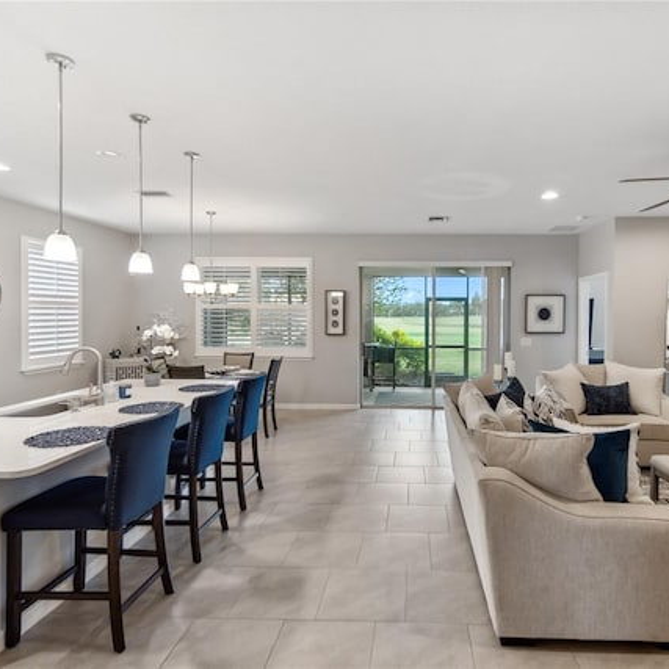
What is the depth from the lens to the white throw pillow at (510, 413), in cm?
283.2
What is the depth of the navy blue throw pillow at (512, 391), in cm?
360.0
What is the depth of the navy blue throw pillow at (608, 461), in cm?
220.9
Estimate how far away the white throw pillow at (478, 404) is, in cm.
296.1
